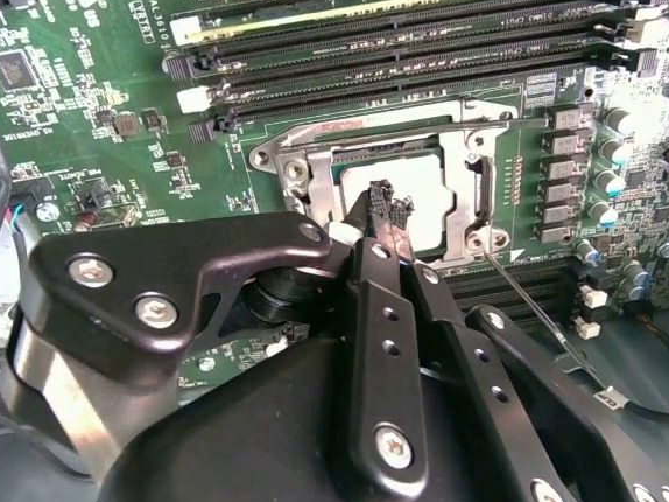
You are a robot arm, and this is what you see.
**please estimate depth for the point at (107,392)
1: 74.8 centimeters 2: 7.1 centimeters 3: 34.1 centimeters 4: 15.5 centimeters**
2

**Please tell me the depth of the cpu cover at pixel (484,200) as seen from the camera.
1: 18.8 centimeters 2: 40.4 centimeters**
1

**So which is further, the point at (572,245) or the point at (652,6)?
1: the point at (652,6) 2: the point at (572,245)**
2

**Looking at this photo, what's the depth of the point at (146,116)?
1: 5.0 centimeters 2: 16.3 centimeters 3: 9.0 centimeters 4: 29.5 centimeters**
2

**What's the depth to the point at (459,179)?
1: 67.2 centimeters 2: 34.6 centimeters 3: 9.1 centimeters 4: 17.8 centimeters**
4

**Find out if the point at (199,203) is farther than 10 centimeters from the camera
1: Yes 2: No**
1

**What is the depth value of the point at (344,215)?
1: 18.4 centimeters 2: 4.6 centimeters 3: 37.0 centimeters 4: 9.2 centimeters**
1

**How far apart are the cpu cover at pixel (484,200) and the point at (344,215) in real space, point to point?
1: 9.2 centimeters 2: 5.8 centimeters 3: 3.7 centimeters**
2

